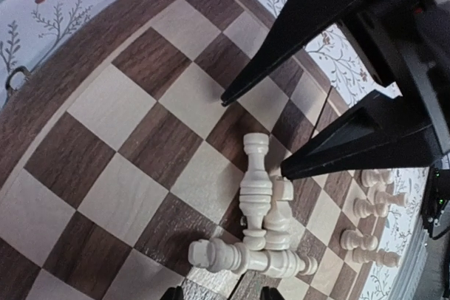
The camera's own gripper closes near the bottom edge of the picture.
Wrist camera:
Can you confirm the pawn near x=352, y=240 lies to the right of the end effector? Yes
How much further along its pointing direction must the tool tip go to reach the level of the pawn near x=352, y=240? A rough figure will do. Approx. 7cm
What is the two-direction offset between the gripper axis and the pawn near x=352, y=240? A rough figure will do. 10cm right and 3cm down
